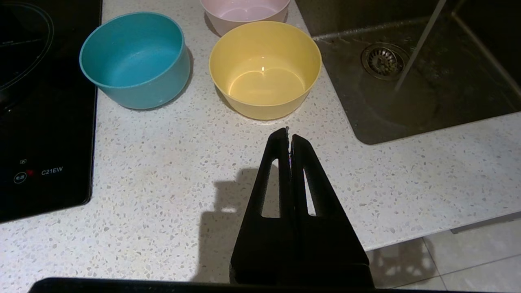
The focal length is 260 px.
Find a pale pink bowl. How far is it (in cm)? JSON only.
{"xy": [230, 13], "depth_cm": 38.0}
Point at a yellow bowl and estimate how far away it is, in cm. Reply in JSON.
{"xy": [265, 56], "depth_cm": 32.1}
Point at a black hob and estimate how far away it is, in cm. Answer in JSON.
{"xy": [47, 94], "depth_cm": 31.0}
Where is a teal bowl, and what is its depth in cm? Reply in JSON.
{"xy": [134, 58], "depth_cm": 32.7}
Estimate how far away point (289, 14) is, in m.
0.367
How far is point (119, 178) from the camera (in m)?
0.265
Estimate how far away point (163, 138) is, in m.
0.284
